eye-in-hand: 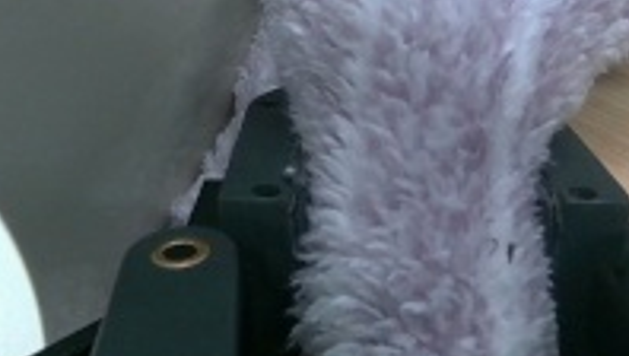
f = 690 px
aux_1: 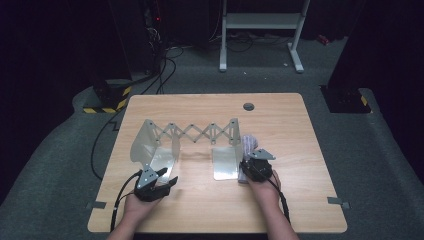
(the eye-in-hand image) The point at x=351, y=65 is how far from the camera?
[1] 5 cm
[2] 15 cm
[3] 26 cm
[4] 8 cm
4

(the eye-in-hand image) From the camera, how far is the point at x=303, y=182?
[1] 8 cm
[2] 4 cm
1

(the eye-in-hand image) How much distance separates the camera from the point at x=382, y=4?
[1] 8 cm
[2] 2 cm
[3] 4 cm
1

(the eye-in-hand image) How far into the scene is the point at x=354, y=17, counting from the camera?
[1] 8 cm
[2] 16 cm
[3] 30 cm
1

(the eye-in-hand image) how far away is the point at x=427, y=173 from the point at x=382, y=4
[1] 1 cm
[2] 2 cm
2

